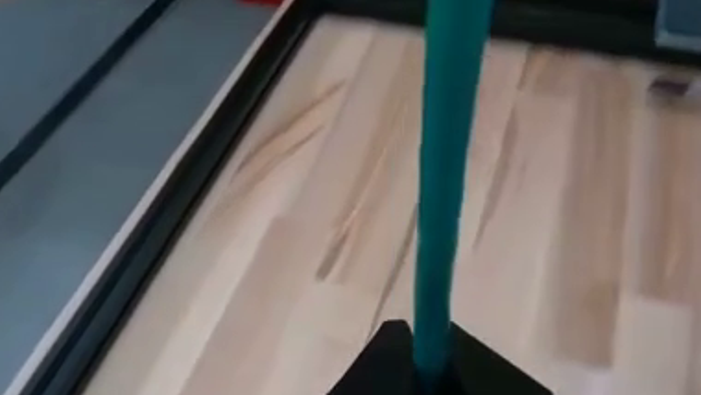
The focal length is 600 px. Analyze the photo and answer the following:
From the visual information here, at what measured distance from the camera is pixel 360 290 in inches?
14.04

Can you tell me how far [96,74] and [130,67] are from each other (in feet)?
0.337

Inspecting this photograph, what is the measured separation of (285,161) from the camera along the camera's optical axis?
1.420 feet

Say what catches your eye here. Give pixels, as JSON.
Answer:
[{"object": "thin teal-green cord", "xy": [451, 128]}]

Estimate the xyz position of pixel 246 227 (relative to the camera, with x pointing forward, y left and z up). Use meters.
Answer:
(0.394, 0.069, -0.021)

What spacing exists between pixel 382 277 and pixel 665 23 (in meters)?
0.311

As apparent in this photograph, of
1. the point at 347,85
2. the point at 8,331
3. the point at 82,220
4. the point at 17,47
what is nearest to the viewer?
the point at 347,85

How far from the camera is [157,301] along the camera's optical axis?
1.175 ft

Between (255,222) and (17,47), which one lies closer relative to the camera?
(255,222)

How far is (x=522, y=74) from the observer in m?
0.481

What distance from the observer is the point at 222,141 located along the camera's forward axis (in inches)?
17.30

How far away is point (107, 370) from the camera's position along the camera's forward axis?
329 millimetres

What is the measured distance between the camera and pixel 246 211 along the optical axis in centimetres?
40.4

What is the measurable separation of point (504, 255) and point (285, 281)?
0.447ft

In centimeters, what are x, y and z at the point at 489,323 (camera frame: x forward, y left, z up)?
(33.6, -7.9, -7.2)

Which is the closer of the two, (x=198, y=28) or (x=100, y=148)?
(x=100, y=148)

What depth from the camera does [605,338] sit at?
1.069 feet

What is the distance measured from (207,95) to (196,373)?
5.055 feet
